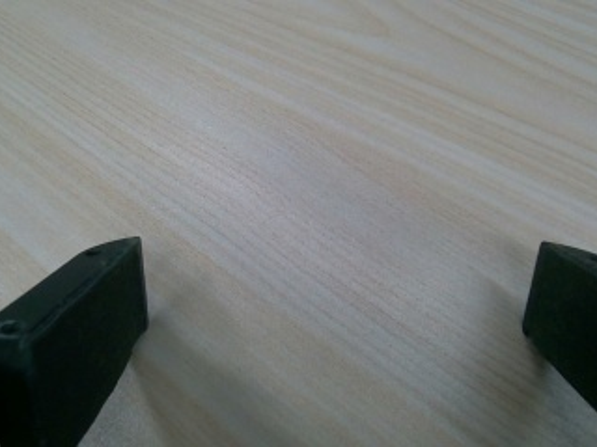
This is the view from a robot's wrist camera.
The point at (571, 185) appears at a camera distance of 11.9 cm.
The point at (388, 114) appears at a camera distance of 13.1 cm.
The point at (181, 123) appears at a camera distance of 12.9 cm.
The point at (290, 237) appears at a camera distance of 11.2 cm.
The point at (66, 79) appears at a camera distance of 13.8 cm.
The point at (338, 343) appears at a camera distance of 9.9 cm.
